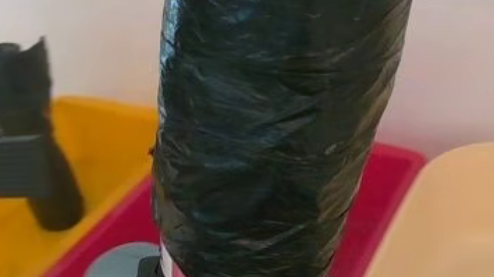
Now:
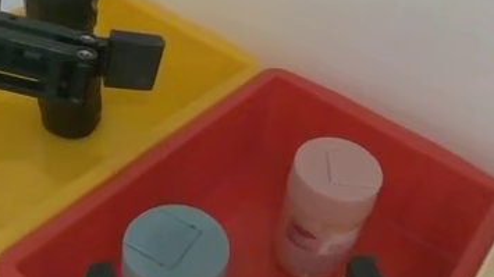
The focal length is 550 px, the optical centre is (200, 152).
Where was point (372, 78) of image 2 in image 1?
hidden
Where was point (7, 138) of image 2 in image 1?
[11, 243]
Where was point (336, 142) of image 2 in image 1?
hidden
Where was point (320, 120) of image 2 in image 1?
hidden
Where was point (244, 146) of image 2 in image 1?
hidden
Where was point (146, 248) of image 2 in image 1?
out of view
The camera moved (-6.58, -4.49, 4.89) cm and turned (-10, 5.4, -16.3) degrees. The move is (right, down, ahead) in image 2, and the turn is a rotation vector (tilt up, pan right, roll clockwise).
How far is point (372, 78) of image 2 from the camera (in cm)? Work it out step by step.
Same point in image 1: hidden, so can't triangulate
Depth ≈ 38.1 cm
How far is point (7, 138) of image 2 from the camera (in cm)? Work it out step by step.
Same point in image 1: (11, 243)
Lens distortion: small
Corrected for the turn = (11, 243) rotated by (10, -5.4, 16.3) degrees = (-52, 83)
Disparity in x = -52 − 7 = -59 px
Pixels from centre = -52 − 200 = -252 px
Depth = (focal length × move right − pixels from centre × move ahead) ÷ disparity = (550 × (-6.58) − (-252) × 4.89) ÷ (-59) = (-3619 − (-1232.28)) ÷ (-59) = -2386.72 ÷ (-59) = 40.5 cm
